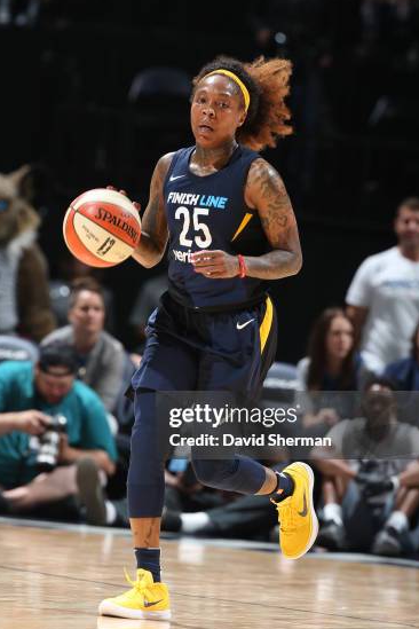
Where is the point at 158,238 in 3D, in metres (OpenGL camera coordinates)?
(-0.19, 0.29, -10.50)

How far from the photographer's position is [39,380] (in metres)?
16.7

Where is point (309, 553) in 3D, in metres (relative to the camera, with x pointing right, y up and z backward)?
(0.56, -1.33, -15.35)

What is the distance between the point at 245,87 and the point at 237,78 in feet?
0.23

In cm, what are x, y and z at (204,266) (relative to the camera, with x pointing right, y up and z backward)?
(-2, 16, -931)

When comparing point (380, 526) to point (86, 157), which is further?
point (86, 157)

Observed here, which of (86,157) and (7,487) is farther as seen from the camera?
(86,157)

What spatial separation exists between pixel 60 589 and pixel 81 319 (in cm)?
728

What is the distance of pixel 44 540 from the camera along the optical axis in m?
14.3

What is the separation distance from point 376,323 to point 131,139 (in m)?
5.76

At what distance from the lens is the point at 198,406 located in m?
9.91

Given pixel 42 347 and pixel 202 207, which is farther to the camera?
pixel 42 347

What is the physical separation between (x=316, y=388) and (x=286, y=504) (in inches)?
268

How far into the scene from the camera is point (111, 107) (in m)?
25.5

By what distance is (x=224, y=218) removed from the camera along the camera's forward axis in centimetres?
983

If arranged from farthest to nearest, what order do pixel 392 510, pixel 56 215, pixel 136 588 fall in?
1. pixel 56 215
2. pixel 392 510
3. pixel 136 588

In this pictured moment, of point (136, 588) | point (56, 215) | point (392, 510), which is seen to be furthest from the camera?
point (56, 215)

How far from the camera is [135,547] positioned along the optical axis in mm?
9744

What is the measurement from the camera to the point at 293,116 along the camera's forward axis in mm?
23387

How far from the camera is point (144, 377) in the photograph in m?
9.70

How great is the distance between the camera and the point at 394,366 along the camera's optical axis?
1731cm

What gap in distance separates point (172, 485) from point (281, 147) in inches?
284

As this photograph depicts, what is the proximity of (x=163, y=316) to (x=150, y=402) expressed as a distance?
47 centimetres
